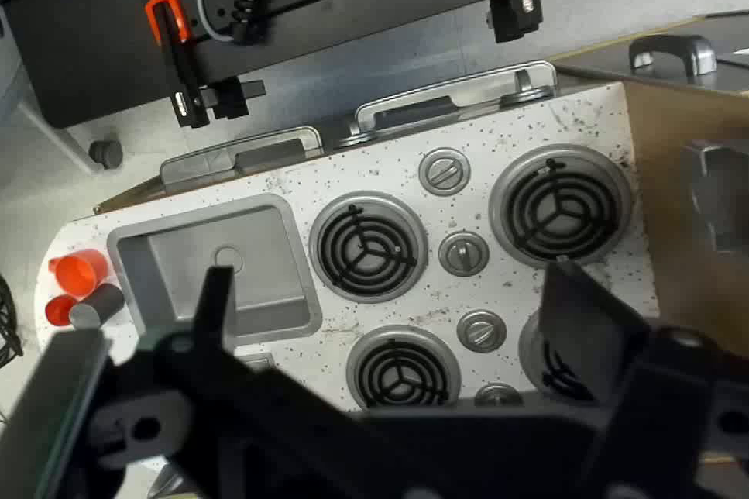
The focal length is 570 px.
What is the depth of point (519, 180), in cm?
59.1
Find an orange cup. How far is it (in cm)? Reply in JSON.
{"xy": [80, 269], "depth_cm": 70.7}
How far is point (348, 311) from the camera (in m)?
0.679
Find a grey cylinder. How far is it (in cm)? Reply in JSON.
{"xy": [101, 304], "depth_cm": 69.8}
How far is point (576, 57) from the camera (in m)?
0.771
